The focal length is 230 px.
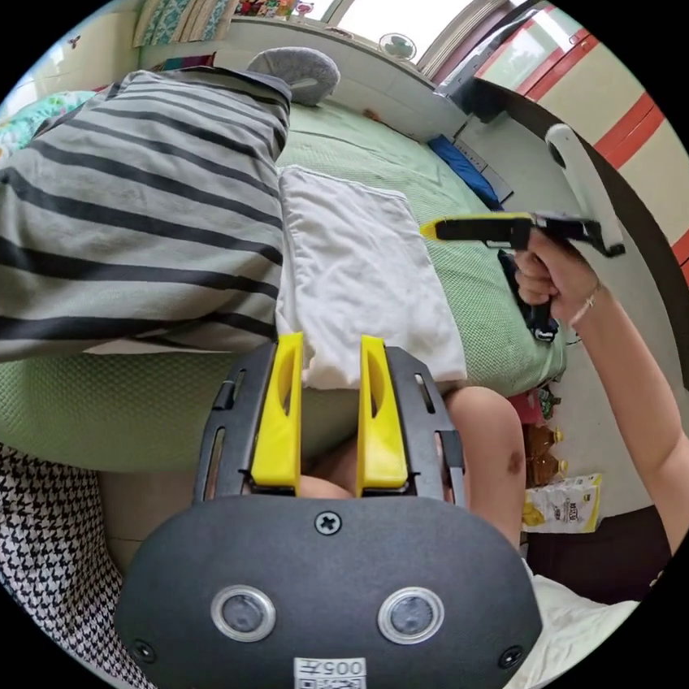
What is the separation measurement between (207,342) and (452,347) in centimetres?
32.3

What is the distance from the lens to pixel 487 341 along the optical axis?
38.4 centimetres

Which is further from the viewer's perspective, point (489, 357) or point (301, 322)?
point (489, 357)

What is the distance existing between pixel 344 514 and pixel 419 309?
318 mm

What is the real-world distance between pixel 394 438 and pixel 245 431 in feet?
0.168

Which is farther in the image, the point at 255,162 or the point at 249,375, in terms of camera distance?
the point at 255,162

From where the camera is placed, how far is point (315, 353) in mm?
235

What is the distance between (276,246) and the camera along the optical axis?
19.6 centimetres

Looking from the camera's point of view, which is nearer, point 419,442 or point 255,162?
point 419,442

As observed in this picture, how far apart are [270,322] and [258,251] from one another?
2.53 inches

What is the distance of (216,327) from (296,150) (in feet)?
1.522

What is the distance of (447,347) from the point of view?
327 millimetres

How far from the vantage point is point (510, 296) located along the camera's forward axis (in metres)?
0.548

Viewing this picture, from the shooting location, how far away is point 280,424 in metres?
0.074

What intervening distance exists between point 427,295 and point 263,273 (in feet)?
0.862

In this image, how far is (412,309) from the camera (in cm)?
32.3

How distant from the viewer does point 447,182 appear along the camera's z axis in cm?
81.7

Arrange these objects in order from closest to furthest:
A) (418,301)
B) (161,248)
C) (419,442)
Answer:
(419,442)
(161,248)
(418,301)

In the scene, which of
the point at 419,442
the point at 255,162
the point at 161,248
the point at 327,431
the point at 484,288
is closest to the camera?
the point at 419,442

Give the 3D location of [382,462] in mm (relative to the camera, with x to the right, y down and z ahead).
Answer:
(12, 37, 66)

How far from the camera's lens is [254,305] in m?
0.184

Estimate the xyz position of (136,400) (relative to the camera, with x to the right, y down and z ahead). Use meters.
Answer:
(-0.185, 0.050, 0.147)

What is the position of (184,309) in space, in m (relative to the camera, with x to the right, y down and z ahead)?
(-0.101, -0.023, 0.123)
